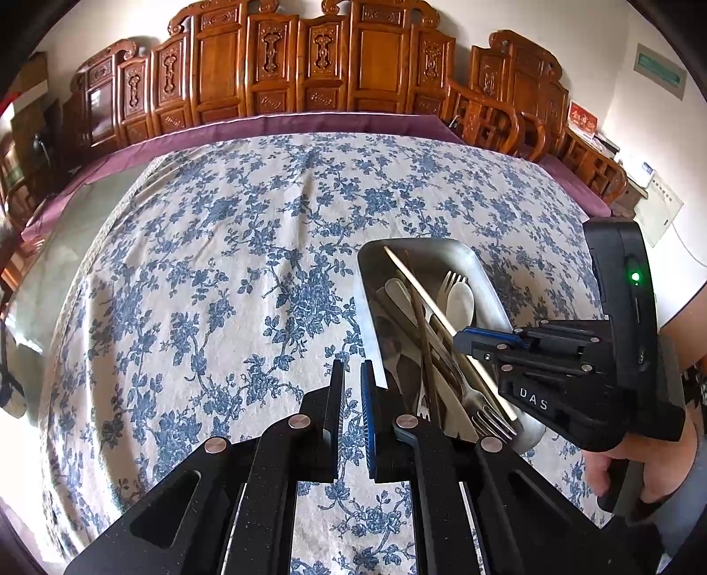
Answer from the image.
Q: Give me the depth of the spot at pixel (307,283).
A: 277mm
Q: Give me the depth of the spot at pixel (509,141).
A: 635mm
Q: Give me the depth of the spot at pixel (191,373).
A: 208mm
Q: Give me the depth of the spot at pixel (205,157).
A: 431mm
